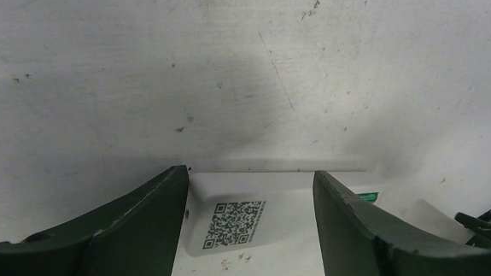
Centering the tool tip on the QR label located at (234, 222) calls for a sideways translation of 0.007 m to the left.
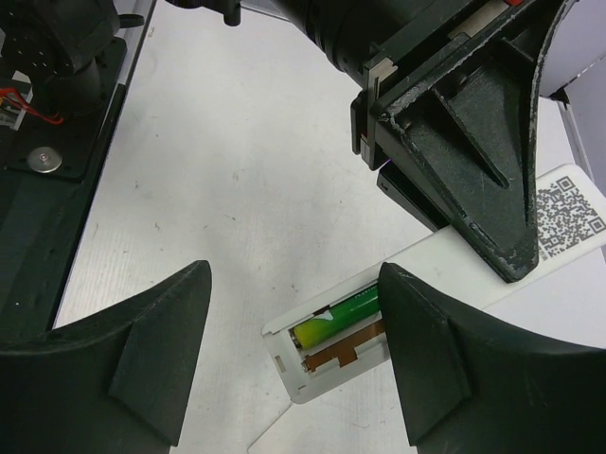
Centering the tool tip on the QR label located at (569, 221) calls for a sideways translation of 0.108 m to the right.
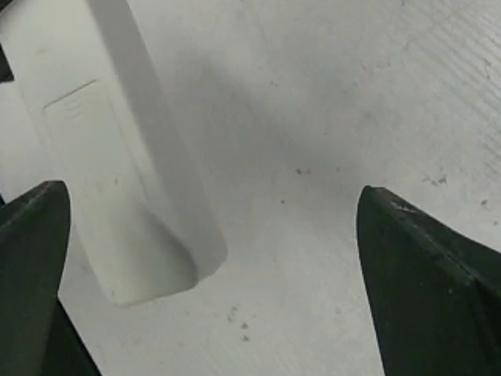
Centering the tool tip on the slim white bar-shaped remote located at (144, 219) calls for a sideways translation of 0.018 m to the left.
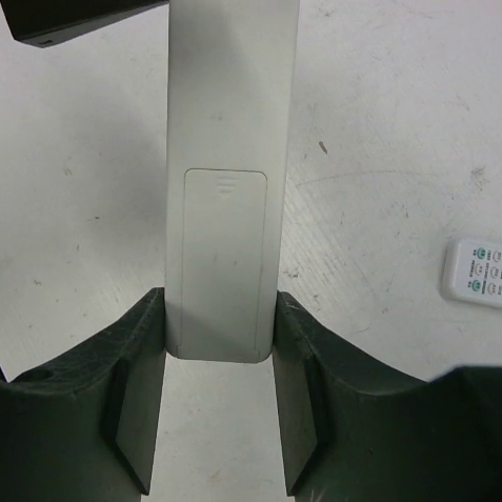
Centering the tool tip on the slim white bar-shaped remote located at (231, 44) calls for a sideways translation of 0.004 m to the right.
